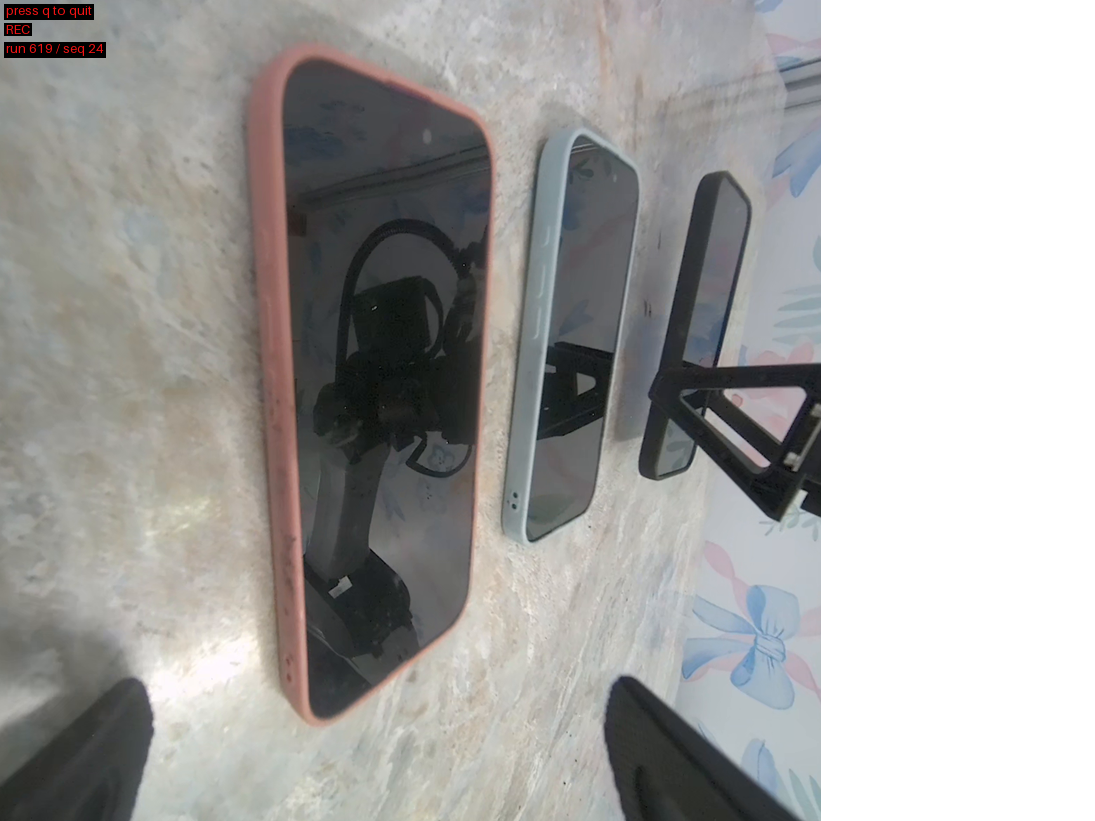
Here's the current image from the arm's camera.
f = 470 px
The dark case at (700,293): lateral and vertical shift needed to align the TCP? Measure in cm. Right by 16.8 cm / up by 3.9 cm.
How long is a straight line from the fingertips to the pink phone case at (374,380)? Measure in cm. 6.7 cm.
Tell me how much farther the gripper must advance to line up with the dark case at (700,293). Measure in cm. 18.1 cm.
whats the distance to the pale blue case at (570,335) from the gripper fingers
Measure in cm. 15.0 cm.
